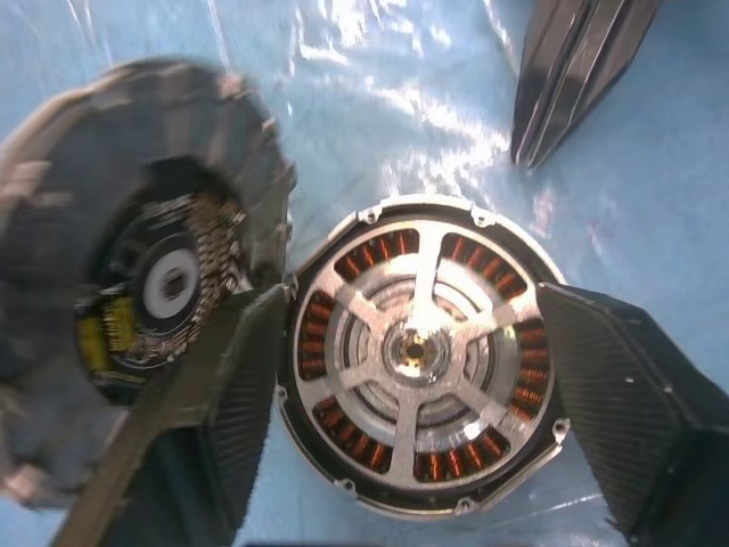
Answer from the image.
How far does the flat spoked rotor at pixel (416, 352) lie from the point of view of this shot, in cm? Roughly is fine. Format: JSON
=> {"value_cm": 12}
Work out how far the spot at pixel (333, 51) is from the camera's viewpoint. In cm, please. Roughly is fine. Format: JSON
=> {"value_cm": 19}
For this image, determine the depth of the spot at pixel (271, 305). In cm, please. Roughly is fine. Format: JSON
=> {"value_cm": 9}
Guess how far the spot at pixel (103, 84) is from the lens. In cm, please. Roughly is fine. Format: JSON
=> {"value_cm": 7}
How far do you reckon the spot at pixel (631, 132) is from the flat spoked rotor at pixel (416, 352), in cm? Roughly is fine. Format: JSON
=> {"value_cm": 12}
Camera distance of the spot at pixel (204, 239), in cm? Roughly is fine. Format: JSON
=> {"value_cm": 11}
